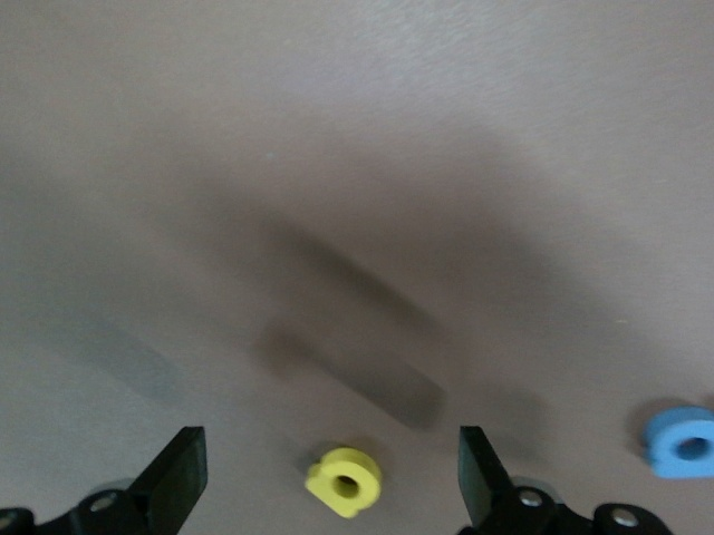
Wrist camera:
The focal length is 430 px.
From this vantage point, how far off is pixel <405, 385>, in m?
0.155 m

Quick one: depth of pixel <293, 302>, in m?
0.148 m

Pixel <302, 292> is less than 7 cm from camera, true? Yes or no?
No

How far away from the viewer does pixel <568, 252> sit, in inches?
5.2 in

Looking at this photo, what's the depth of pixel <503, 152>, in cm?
12.5 cm

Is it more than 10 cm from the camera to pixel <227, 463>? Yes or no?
Yes

